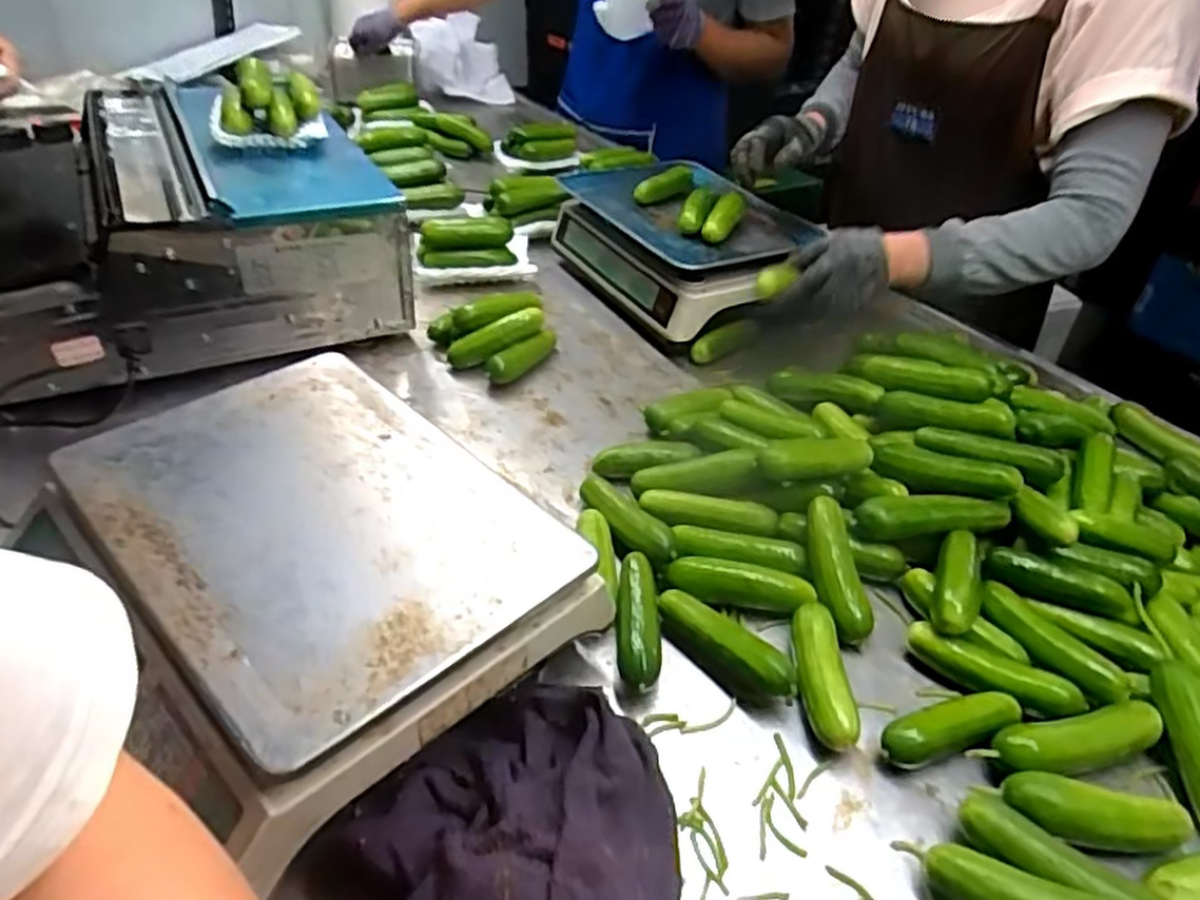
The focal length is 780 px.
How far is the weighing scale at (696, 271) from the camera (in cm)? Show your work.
Edge pixels: (551, 235), (821, 234)
Real size ≈ 36.6 cm
Apparent size = √((821 − 551)² + (235 − 234)²) = 270 px
Distance from the camera = focal length × real size / apparent size = 780 × 36.6 / 270 = 105.7 cm
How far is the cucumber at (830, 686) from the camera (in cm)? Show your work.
Edge pixels: (802, 605), (843, 752)
Real size ≈ 11.1 cm
Apparent size = √((843 − 802)² + (752 − 605)²) = 153 px
Distance from the camera = focal length × real size / apparent size = 780 × 11.1 / 153 = 56.6 cm
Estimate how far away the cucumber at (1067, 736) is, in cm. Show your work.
Edge pixels: (968, 754), (1159, 714)
Real size ≈ 13.0 cm
Apparent size = √((1159 − 968)² + (754 − 714)²) = 195 px
Distance from the camera = focal length × real size / apparent size = 780 × 13.0 / 195 = 52.0 cm
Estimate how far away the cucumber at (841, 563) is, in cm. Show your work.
Edge pixels: (813, 498), (858, 646)
Real size ≈ 12.2 cm
Apparent size = √((858 − 813)² + (646 − 498)²) = 155 px
Distance from the camera = focal length × real size / apparent size = 780 × 12.2 / 155 = 61.4 cm
